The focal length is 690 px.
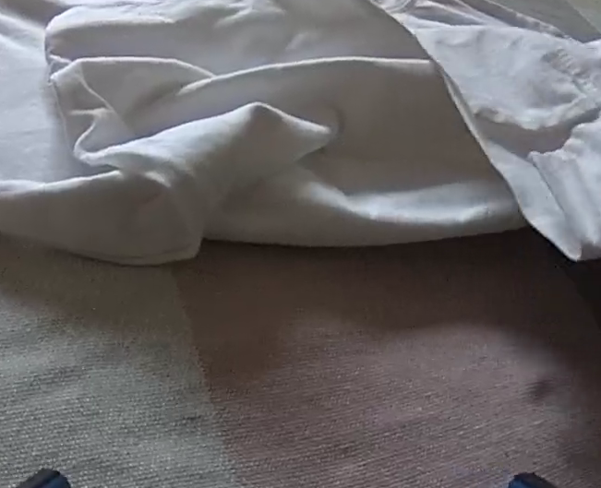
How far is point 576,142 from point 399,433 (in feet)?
0.40

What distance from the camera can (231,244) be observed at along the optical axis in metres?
0.25

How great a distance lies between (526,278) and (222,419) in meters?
0.15

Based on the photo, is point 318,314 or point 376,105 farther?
point 376,105

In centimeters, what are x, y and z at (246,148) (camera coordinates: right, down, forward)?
(-1.9, -3.4, 24.4)

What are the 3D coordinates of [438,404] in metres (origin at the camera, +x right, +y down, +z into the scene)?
(0.047, 0.054, 0.225)

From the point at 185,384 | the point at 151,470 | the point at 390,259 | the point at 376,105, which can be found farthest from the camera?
the point at 376,105

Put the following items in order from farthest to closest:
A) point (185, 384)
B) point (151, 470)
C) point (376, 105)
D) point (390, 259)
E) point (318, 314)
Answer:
point (376, 105) → point (390, 259) → point (318, 314) → point (185, 384) → point (151, 470)

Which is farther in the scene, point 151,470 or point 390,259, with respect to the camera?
point 390,259

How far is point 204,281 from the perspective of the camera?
0.24m

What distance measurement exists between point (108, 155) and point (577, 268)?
0.685ft

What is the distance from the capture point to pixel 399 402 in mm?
222

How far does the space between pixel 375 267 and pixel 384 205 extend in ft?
0.09

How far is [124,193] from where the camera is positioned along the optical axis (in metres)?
0.22

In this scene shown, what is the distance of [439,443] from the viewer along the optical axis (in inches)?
8.40

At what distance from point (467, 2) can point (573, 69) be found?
0.866 ft

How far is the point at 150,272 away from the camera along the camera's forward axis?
0.770 feet

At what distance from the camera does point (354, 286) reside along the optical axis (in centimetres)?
25.5

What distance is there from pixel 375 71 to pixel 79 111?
0.13 m

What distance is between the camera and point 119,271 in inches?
9.09

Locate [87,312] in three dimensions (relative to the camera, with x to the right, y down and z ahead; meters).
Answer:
(-0.069, 0.021, 0.215)

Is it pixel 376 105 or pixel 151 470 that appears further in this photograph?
pixel 376 105

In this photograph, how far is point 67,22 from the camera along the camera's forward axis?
30.3cm
